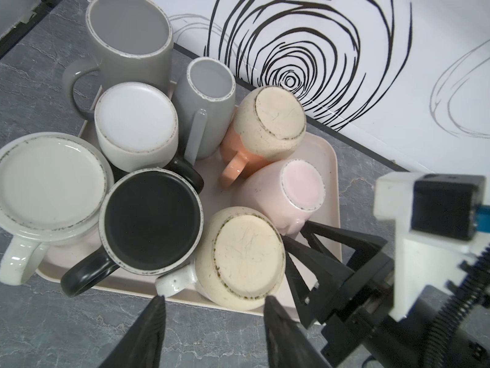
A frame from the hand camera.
Q1. Which sideways error, right or left from the camera's view, does the cream-and-orange mug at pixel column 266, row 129 have when the gripper is the reference?
A) left
B) right
A1. B) right

Q2. Held up as a printed transparency and seen from its printed side, which side of the handle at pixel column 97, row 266 would the cream-and-orange mug be on, right or left?
A) left
B) right
A2. B) right

Q3. Pushing the handle from its right side in the image, would it travel toward the edge or the middle of the photo?
A) the edge
B) the middle
A3. A) the edge

Q4. A laser rangefinder at the camera fires one pulse that strikes both the cream-and-orange mug and the handle. Does the reflection off the cream-and-orange mug come back later?
A) no
B) yes
A4. B) yes

Q5. Suppose the wrist-camera picture is spun 180 degrees. Of the cream-and-orange mug or the handle, which ends up closer to the image's bottom?
A) the cream-and-orange mug
B) the handle
A5. A) the cream-and-orange mug

